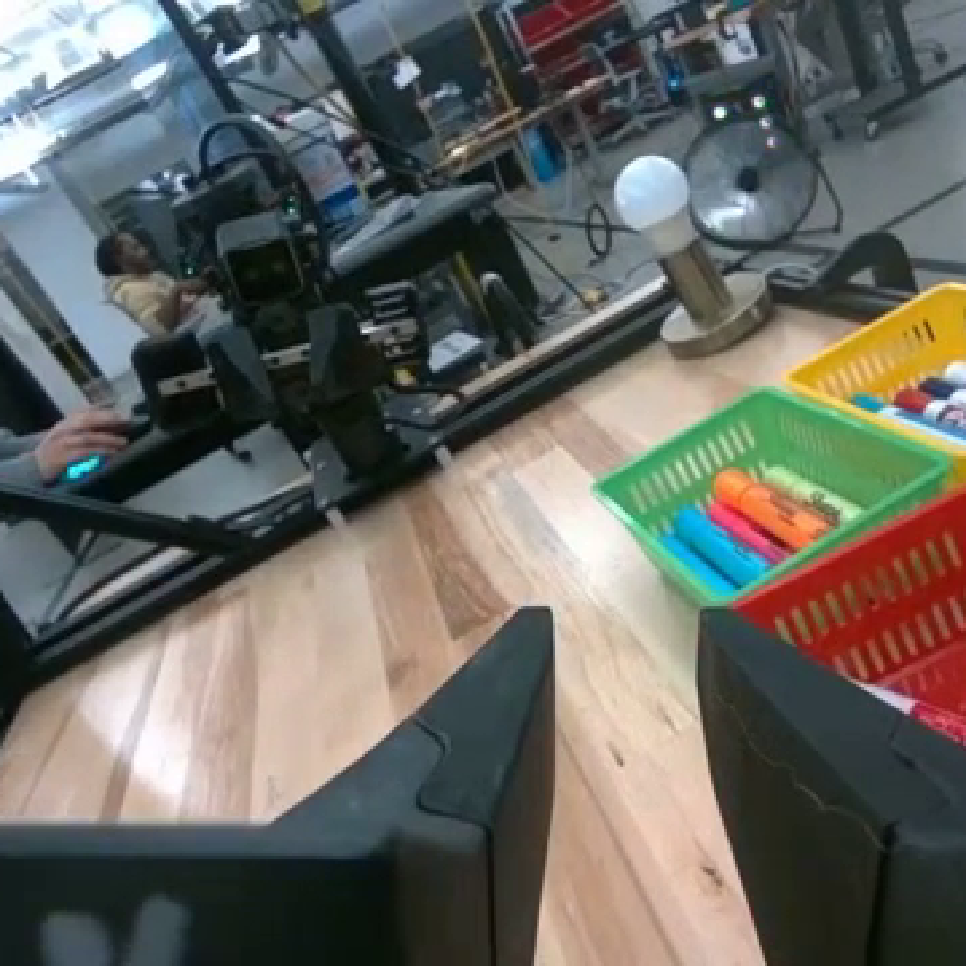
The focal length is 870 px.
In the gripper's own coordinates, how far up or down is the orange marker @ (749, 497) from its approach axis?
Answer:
The TCP, moving up or down in the end effector's frame to center on the orange marker @ (749, 497), needs to go 10.0 centimeters down.
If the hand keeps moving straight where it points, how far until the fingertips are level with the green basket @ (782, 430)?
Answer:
34.4 centimeters ahead.
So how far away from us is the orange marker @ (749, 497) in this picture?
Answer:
The orange marker @ (749, 497) sits about 43.0 centimeters away.
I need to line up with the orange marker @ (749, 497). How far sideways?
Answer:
Maybe 9.1 centimeters to the right.
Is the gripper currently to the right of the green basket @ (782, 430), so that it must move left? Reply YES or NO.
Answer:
NO.
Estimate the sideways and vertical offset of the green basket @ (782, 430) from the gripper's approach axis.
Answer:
The alignment correction needed for the green basket @ (782, 430) in the gripper's frame is 11.5 centimeters to the right and 7.7 centimeters down.
